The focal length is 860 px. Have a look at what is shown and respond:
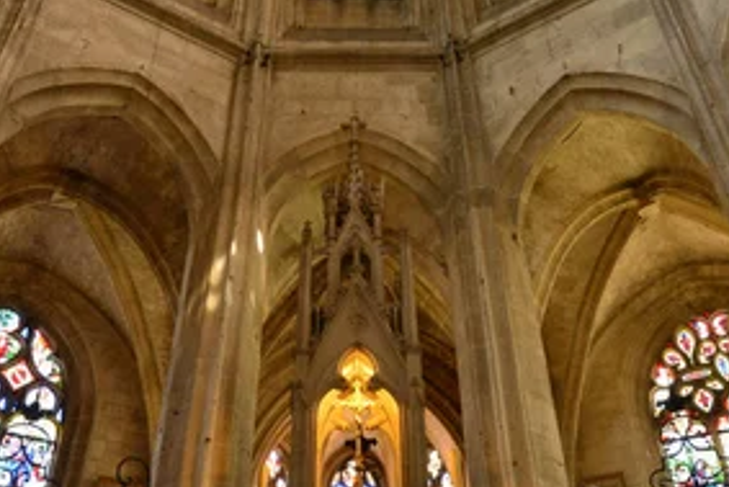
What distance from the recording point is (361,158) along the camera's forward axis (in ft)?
32.5

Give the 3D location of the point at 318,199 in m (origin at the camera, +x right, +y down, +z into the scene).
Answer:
(-0.58, -0.55, 10.73)

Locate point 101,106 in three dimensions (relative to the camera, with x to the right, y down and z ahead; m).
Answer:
(-2.79, -1.46, 9.11)

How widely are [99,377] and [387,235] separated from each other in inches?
197

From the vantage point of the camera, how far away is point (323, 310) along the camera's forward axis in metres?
5.70

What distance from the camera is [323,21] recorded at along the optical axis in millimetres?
11383

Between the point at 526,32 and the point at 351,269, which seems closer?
the point at 351,269

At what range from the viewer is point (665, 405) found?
12.6 metres

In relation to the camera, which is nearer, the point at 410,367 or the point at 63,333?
the point at 410,367

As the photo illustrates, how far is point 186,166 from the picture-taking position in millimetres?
9375

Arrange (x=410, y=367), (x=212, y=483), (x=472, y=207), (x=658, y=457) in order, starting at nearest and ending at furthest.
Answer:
1. (x=410, y=367)
2. (x=212, y=483)
3. (x=472, y=207)
4. (x=658, y=457)

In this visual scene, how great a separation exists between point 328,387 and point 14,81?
15.6ft

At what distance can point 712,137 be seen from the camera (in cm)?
757

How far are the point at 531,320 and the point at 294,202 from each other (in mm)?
3548

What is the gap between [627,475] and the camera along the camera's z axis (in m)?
12.0

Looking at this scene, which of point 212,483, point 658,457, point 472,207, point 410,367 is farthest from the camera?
point 658,457

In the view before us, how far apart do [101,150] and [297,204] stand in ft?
8.15

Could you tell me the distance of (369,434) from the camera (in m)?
5.88

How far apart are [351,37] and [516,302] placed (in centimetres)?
450

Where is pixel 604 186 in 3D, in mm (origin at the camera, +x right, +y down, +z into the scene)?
(3070, -730, 10964)

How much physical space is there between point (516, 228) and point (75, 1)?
528cm

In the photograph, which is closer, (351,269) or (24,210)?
(351,269)

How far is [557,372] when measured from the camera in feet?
41.5
